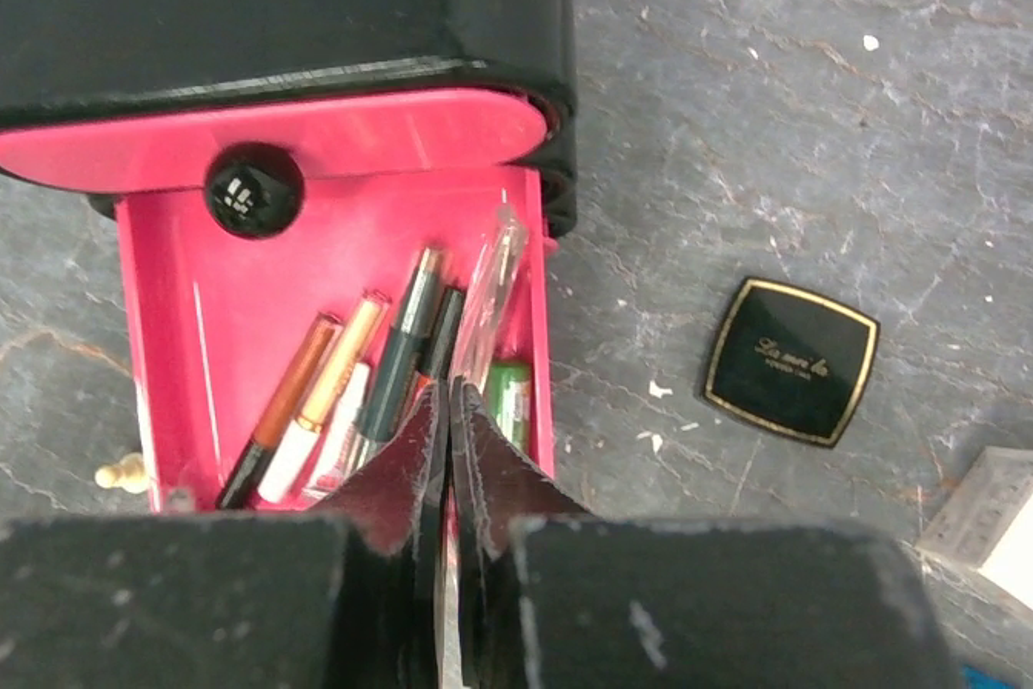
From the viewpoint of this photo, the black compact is 29.6 cm away.
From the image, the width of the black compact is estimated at 6.5 cm.
